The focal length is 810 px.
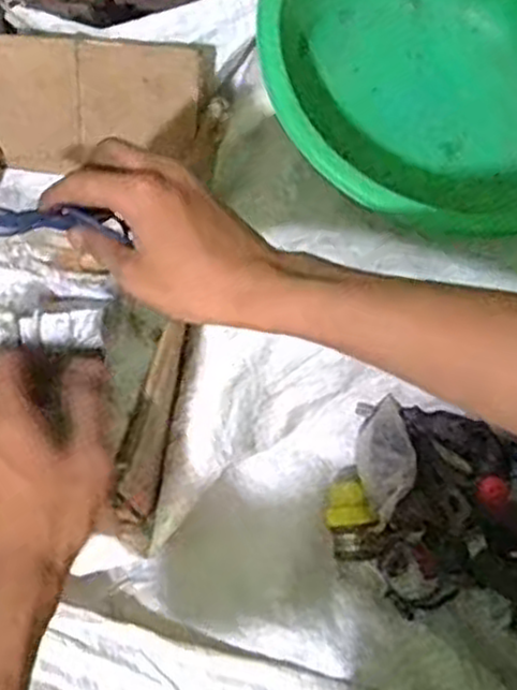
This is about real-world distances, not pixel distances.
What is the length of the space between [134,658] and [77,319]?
10.20 inches

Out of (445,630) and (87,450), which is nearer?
(87,450)

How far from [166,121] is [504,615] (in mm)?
447

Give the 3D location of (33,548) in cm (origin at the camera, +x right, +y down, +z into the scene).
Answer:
(-10.7, 9.6, 39.7)

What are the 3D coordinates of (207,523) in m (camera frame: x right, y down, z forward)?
(-0.040, 0.135, 0.649)

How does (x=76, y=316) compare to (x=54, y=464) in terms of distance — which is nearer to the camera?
(x=54, y=464)

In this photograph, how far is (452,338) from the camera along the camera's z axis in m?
0.352

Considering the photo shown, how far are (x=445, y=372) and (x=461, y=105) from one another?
0.342m

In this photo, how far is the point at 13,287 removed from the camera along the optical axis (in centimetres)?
67.2

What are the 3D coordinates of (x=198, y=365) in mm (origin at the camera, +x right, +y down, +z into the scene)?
(-44, 13, 596)

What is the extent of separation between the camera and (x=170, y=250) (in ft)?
1.302

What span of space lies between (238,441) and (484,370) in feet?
0.977

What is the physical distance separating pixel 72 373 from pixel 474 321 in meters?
0.216

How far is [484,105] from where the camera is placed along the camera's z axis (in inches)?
24.52

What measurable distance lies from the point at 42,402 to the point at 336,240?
26.2 cm

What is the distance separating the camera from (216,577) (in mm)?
639

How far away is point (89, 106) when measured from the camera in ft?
1.969

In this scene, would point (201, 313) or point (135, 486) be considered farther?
point (135, 486)

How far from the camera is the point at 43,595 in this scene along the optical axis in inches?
15.46

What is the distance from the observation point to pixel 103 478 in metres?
0.429

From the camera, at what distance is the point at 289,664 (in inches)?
24.99
